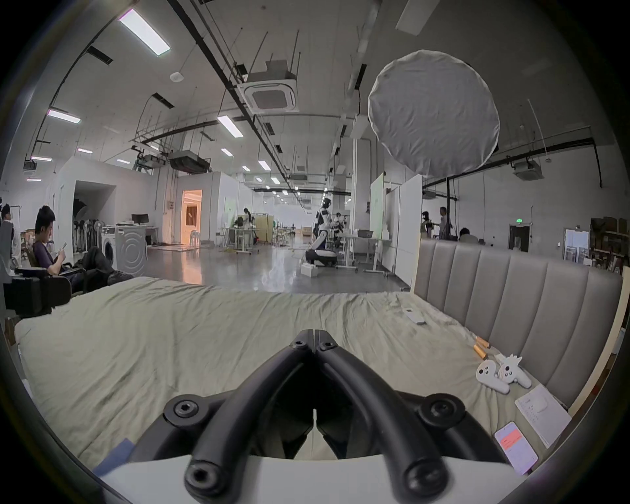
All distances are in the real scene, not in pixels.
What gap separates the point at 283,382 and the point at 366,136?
7.09 meters

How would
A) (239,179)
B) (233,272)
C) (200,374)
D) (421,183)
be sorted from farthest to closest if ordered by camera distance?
(239,179) → (233,272) → (421,183) → (200,374)

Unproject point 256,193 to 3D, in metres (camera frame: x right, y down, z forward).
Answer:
(-2.466, -2.471, 7.291)

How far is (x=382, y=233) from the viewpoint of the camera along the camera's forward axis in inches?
145.77

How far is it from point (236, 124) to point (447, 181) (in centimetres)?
559.9

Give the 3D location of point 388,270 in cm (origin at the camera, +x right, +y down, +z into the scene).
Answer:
(161.7, 41.3, 392.7)

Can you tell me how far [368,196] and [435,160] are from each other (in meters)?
5.11

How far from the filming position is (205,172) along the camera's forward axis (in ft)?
20.64

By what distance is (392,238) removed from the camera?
12.059 ft

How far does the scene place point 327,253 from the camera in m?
4.13

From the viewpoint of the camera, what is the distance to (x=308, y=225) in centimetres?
738.1

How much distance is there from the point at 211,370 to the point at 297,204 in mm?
7314

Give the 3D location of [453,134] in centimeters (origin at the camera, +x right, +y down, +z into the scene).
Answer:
(81.4, -69.1, 74.8)

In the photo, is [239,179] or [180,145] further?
[239,179]

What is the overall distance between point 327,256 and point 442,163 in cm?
328.4

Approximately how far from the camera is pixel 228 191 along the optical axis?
6.91 metres

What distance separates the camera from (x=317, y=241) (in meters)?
4.22

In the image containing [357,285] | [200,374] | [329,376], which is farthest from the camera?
[357,285]

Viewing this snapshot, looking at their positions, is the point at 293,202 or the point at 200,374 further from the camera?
the point at 293,202

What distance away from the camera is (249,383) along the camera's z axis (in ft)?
0.19

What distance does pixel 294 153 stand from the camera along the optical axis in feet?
23.95

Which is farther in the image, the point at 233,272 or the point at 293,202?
the point at 293,202

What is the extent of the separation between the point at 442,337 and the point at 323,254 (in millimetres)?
3574
